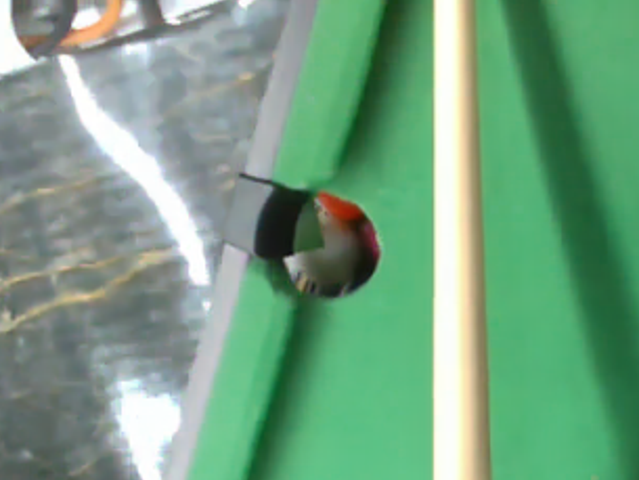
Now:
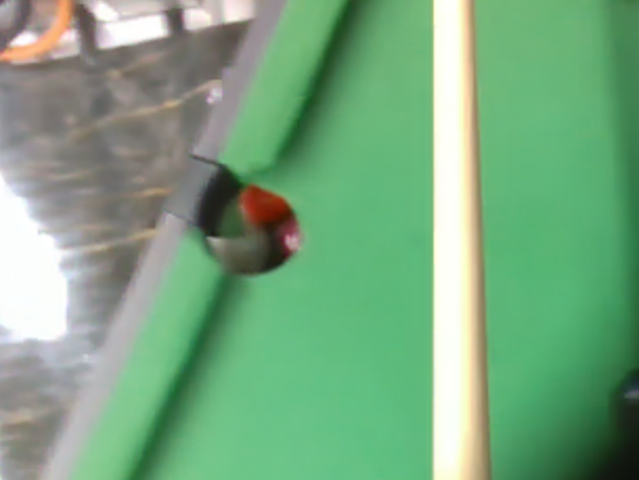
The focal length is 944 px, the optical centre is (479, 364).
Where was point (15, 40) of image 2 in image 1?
[76, 21]
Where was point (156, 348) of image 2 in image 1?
[236, 396]
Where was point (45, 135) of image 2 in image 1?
[127, 125]
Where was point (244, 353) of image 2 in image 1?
[333, 386]
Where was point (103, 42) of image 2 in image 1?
[168, 11]
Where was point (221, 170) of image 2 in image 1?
[276, 189]
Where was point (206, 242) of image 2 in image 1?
[278, 267]
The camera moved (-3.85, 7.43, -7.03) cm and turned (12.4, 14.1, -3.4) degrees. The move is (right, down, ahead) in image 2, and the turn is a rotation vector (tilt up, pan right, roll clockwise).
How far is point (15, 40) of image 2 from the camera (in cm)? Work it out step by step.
Same point in image 1: (76, 21)
Lens distortion: small
Without the rotation = (76, 21) rotated by (-12.4, -14.1, 3.4) degrees = (-183, 175)
Parallax in x = -183 - 15 = -198 px
Pixels from centre = -183 - 479 = -662 px
Depth = (focal length * move right - pixels from centre * move ahead) / parallax = (944 * (-3.85) - (-662) * (-7.03)) / (-198) = (-3634.4 - 4653.86) / (-198) = -8288.26 / (-198) = 41.9 cm
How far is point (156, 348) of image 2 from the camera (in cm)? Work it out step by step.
Same point in image 1: (236, 396)
Lens distortion: small
Without the rotation = (236, 396) rotated by (-12.4, -14.1, 3.4) degrees = (-56, 597)
Parallax in y = 597 - 348 = 249 px
Pixels from centre = 597 - 364 = 233 px
Depth = (focal length * move down - pixels from centre * move ahead) / parallax = (944 * 7.43 - 233 * (-7.03)) / 249 = (7013.92 - (-1637.99)) / 249 = 8651.91 / 249 = 34.7 cm
